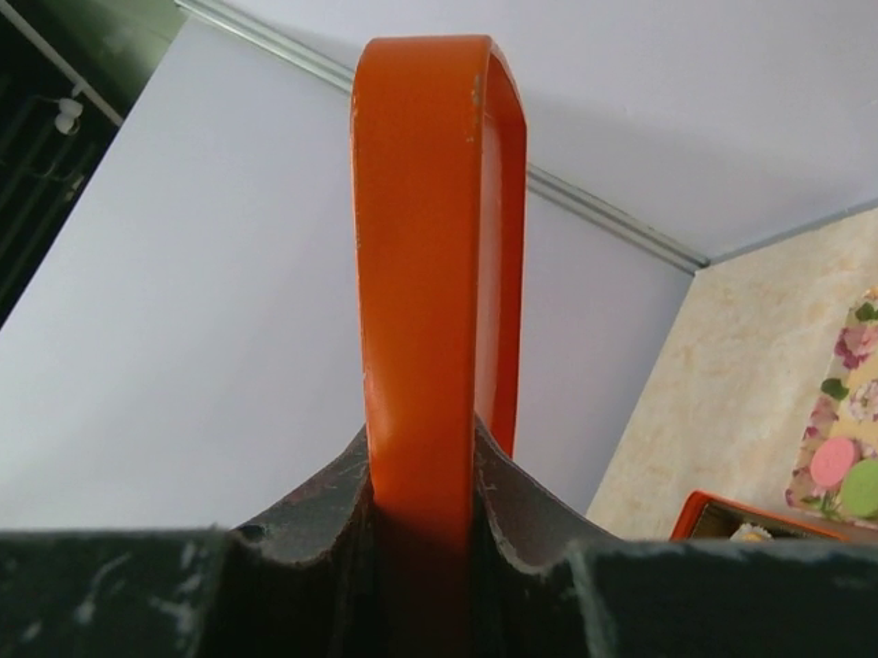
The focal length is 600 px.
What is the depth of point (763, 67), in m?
0.528
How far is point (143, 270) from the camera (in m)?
0.917
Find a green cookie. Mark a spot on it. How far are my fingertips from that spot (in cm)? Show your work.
Where the fingertips would meet: at (428, 414), depth ≈ 14.9 cm
Green cookie: at (864, 483), depth ≈ 43.7 cm
Forward = object depth − fingertip depth = 43.7 − 14.9 = 28.8 cm
Right of the fingertips ≈ 31.7 cm
Down from the fingertips ≈ 9.2 cm
Distance = √(forward² + right² + down²) = √(28.8² + 31.7² + 9.2²) = 43.8 cm
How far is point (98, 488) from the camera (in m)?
0.889
